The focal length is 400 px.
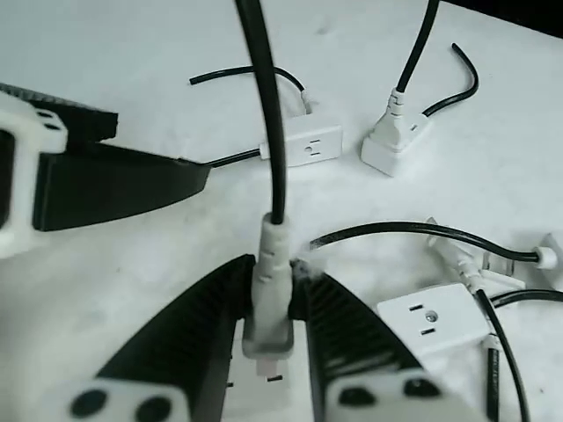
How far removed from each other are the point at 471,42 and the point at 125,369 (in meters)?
0.393

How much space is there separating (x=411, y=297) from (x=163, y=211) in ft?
0.541

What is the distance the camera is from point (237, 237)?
0.819ft

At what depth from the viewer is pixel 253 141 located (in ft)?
1.024

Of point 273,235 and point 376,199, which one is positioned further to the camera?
point 376,199

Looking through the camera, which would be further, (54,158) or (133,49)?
(133,49)

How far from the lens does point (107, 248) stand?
9.86 inches

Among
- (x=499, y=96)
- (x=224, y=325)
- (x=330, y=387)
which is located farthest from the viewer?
(x=499, y=96)

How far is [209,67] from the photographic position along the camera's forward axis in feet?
1.272

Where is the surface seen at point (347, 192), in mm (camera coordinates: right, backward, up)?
(48, -267, 9)

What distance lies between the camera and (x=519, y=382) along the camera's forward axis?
17.9cm

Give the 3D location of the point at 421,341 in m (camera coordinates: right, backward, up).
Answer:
(0.065, -0.179, -0.061)

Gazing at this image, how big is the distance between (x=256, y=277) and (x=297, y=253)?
121 millimetres

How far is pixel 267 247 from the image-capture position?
11.1 cm

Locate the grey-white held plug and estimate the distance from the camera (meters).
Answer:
(268, 299), 0.119 meters

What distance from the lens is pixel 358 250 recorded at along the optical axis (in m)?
0.237

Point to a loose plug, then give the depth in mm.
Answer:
(453, 255), 215 mm

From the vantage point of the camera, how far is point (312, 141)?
0.874ft

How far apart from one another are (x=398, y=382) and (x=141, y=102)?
337mm
